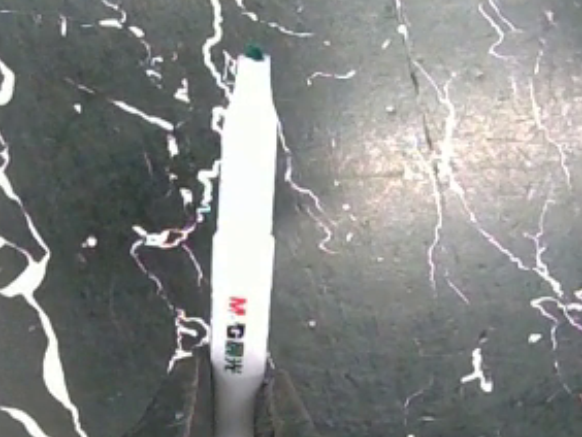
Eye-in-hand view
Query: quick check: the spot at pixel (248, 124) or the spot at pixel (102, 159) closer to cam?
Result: spot at pixel (248, 124)
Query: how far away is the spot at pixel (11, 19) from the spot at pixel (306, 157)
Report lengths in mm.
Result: 88
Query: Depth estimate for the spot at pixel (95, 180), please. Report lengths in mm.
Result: 231
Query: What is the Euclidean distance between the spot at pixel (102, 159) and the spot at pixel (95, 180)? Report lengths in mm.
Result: 6
